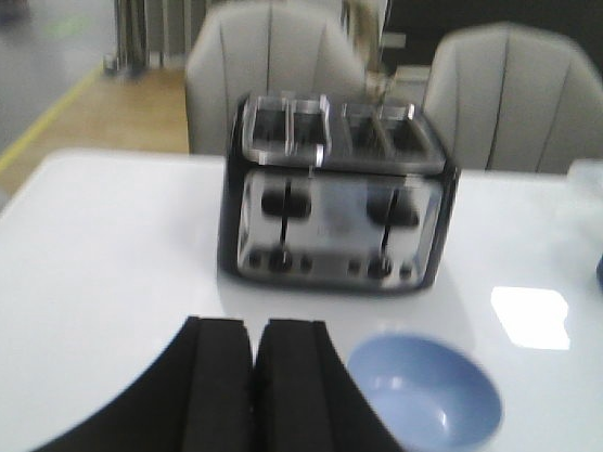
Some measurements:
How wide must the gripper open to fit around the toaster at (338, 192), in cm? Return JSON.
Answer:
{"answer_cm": 24.6}
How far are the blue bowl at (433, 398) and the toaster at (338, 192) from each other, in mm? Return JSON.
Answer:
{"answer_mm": 225}
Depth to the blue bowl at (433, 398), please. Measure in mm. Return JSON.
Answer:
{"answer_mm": 512}
